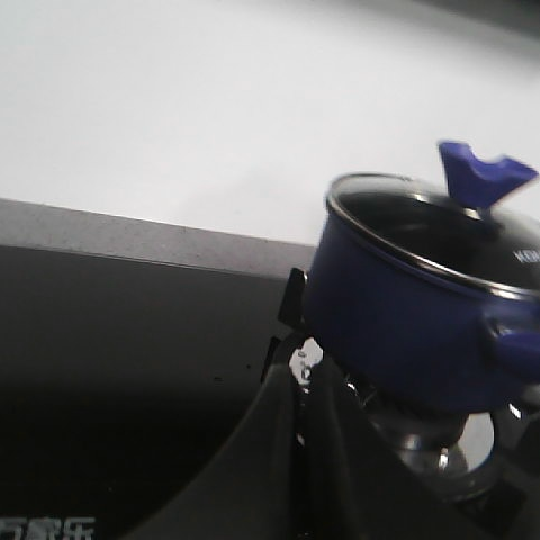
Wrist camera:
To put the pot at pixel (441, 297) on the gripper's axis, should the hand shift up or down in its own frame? down
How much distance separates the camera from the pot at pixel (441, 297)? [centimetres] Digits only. 27.7
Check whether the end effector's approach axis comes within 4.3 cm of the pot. no
